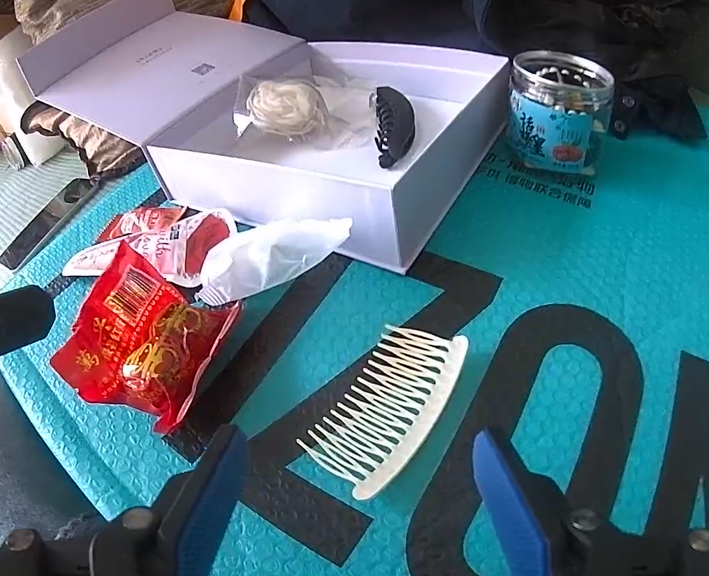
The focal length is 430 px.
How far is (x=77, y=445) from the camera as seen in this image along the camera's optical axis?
19.2cm

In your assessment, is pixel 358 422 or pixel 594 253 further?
pixel 594 253

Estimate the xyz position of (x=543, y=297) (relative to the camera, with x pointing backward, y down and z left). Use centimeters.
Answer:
(-21.9, 0.5, -10.5)

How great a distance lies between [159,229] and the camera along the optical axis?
11.45 inches

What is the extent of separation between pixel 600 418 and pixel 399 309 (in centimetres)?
11.9

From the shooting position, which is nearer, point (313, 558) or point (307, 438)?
point (313, 558)

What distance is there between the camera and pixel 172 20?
42.7 cm

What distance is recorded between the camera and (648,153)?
0.295 m

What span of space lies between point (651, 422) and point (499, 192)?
181mm

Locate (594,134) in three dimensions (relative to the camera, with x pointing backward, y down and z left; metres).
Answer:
(-0.247, -0.109, -0.164)

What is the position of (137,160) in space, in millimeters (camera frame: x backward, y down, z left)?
(-416, -144, 242)

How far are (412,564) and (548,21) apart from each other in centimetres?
42.5

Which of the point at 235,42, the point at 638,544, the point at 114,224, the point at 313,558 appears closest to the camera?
the point at 638,544

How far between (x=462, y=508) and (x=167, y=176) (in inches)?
12.38

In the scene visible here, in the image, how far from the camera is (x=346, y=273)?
251mm

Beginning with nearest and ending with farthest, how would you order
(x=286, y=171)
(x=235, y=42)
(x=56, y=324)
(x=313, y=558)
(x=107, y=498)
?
(x=313, y=558) < (x=107, y=498) < (x=286, y=171) < (x=56, y=324) < (x=235, y=42)

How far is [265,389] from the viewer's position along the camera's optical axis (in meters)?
0.208

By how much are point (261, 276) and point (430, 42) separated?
0.305 m

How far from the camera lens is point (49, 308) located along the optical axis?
117 mm

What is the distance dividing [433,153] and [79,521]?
0.942 ft

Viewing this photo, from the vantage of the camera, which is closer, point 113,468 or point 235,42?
point 113,468

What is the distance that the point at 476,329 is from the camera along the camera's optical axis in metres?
0.213

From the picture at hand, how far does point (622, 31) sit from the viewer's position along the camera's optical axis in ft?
0.963
